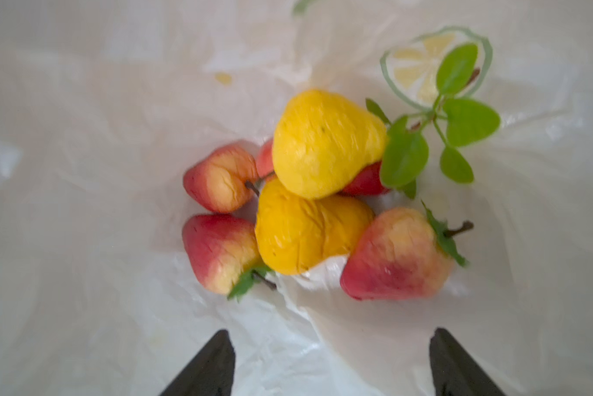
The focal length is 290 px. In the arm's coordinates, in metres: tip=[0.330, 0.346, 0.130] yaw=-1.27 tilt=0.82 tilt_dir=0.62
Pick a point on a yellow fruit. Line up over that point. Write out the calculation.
Yellow fruit: at (329, 138)
Spot straight below the gripper: (383, 308)
Gap right in the image ~ -0.010 m
Gap up in the image ~ 0.084 m
Image right, in the arm's axes = (cos(yaw), sin(yaw)) = (cos(-1.27), sin(-1.27)) = (0.296, -0.955)
Image up, in the arm's axes = (-sin(yaw), cos(yaw)) = (0.955, 0.296)
Move = gap right * image right + gap up * image up = -0.010 * (0.296, -0.955) + 0.084 * (0.955, 0.296) = (0.077, 0.034) m
New position = tip + move = (0.330, 0.346) + (0.077, 0.034) = (0.407, 0.380) m
Length of the move = sqrt(0.077**2 + 0.034**2) = 0.084 m
Lined up already (within 0.02 m)? 0.084 >= 0.02, so no
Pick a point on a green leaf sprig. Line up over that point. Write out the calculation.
Green leaf sprig: at (407, 152)
Spot straight below the gripper: (383, 308)
Gap right in the image ~ 0.027 m
Gap up in the image ~ 0.083 m
Image right, in the arm's axes = (cos(yaw), sin(yaw)) = (cos(-1.27), sin(-1.27)) = (0.296, -0.955)
Image up, in the arm's axes = (-sin(yaw), cos(yaw)) = (0.955, 0.296)
Move = gap right * image right + gap up * image up = 0.027 * (0.296, -0.955) + 0.083 * (0.955, 0.296) = (0.087, -0.001) m
New position = tip + move = (0.330, 0.346) + (0.087, -0.001) = (0.417, 0.345) m
Length of the move = sqrt(0.087**2 + (-0.001)**2) = 0.087 m
Lined up already (within 0.02 m)? 0.087 >= 0.02, so no
